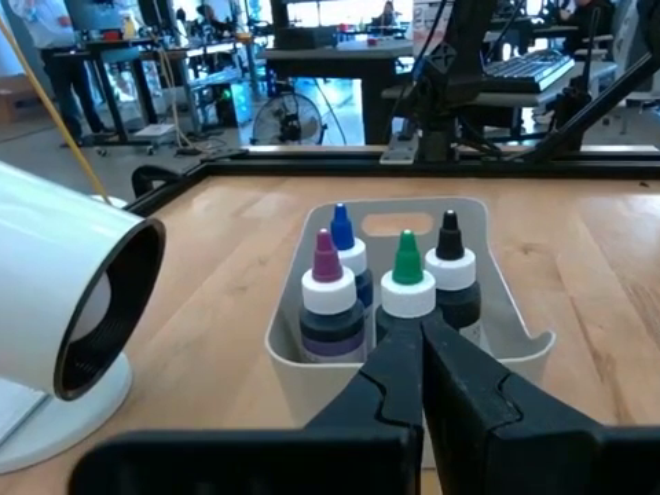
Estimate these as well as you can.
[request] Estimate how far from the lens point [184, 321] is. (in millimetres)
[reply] 390
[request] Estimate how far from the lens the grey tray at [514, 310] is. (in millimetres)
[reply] 259
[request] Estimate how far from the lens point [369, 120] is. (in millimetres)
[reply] 1114
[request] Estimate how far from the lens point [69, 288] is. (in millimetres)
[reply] 220
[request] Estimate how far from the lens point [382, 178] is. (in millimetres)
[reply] 668
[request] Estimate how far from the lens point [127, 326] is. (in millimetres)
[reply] 309
